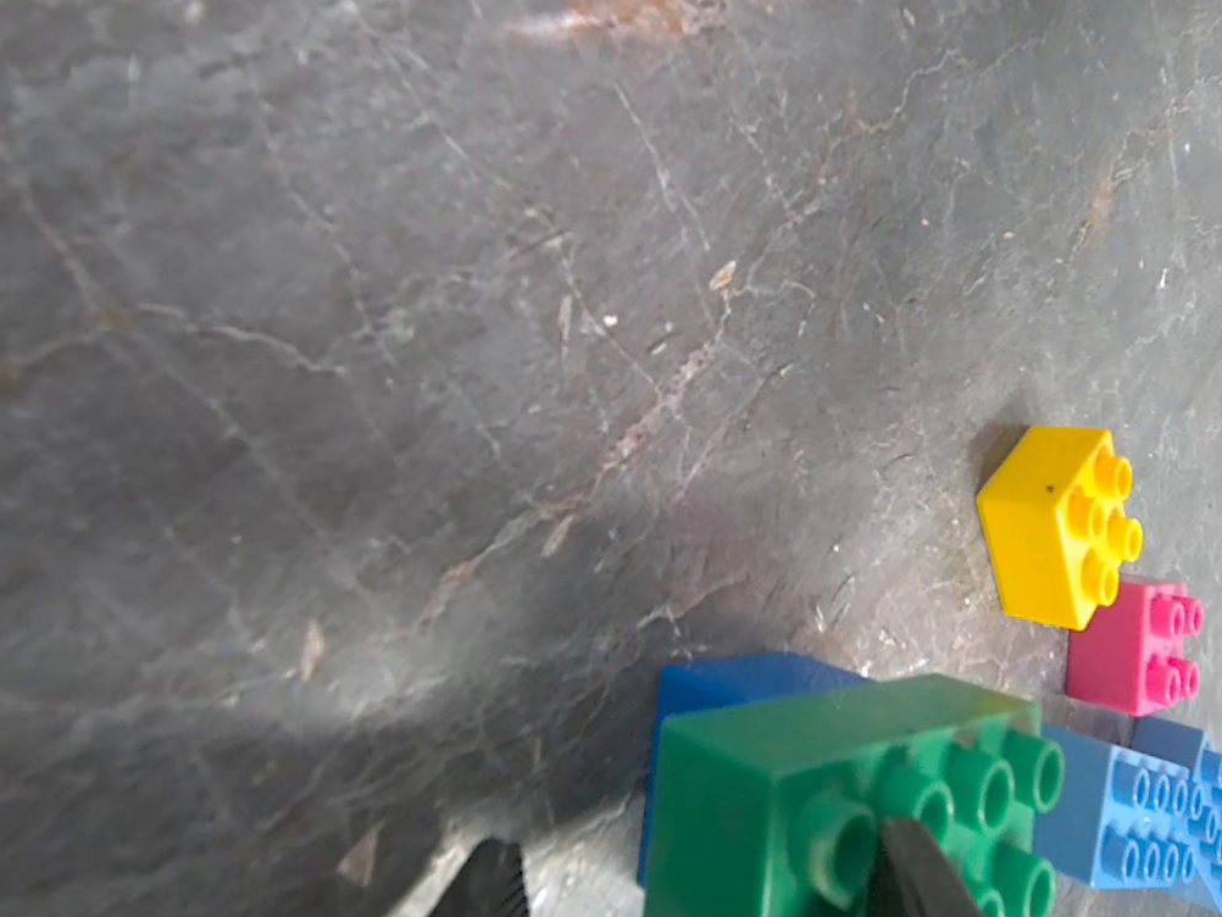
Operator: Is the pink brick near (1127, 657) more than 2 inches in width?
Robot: Nope
